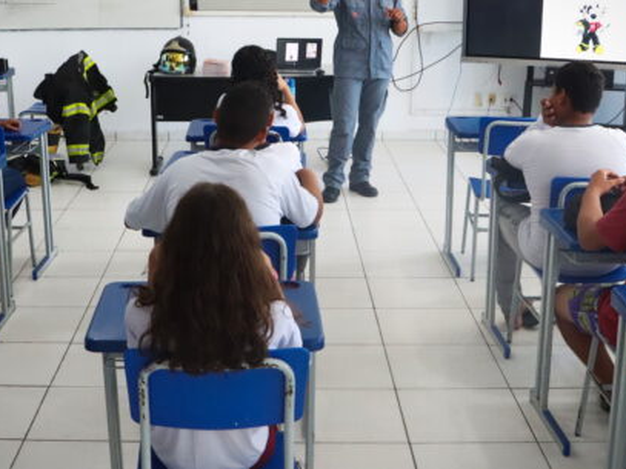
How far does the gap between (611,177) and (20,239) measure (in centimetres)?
323

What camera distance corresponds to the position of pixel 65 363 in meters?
3.49

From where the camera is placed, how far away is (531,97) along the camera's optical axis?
23.7ft

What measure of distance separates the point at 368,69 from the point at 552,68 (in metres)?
1.81

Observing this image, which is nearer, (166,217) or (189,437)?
(189,437)

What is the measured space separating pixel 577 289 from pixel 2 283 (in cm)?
222

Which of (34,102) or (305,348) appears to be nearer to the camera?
(305,348)

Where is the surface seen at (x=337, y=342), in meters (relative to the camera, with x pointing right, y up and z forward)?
(0.09, -0.41, 3.74)

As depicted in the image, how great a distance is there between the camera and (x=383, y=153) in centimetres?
749

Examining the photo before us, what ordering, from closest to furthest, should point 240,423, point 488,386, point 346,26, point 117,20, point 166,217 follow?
point 240,423, point 166,217, point 488,386, point 346,26, point 117,20

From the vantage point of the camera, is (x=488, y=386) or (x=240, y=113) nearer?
(x=240, y=113)

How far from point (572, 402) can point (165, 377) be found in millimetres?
1888

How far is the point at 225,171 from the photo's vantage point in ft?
8.98

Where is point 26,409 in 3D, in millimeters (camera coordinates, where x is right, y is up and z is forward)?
(-936, -574, 3126)

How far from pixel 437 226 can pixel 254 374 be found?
373 centimetres

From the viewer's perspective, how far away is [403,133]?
802 cm

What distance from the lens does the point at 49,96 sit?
6535 millimetres

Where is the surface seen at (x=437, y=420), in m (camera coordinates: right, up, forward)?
(0.39, -0.59, 3.12)

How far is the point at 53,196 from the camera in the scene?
606 centimetres

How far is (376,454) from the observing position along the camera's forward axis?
289cm

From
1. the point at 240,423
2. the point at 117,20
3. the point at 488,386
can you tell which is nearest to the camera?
the point at 240,423

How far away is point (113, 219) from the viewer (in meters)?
5.53

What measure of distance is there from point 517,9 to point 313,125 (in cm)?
201
